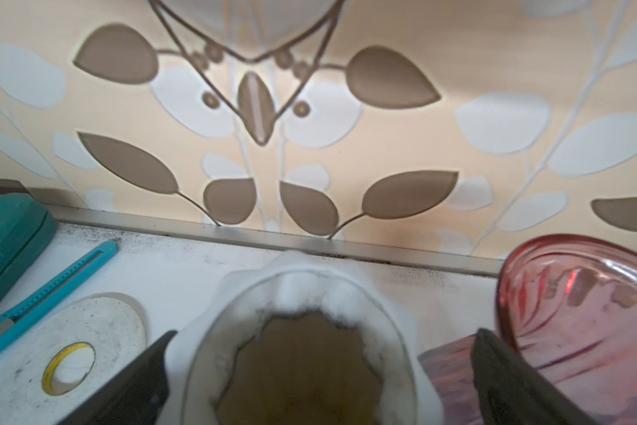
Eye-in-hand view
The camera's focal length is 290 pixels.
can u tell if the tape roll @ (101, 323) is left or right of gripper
I'm going with left.

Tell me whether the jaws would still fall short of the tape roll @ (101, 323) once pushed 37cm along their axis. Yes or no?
No

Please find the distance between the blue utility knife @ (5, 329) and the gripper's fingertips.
That's about 394mm.

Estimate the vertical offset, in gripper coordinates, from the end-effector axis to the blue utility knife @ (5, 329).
Move 168mm down.

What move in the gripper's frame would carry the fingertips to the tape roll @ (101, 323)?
Shift 240mm left, 176mm down and 150mm forward.

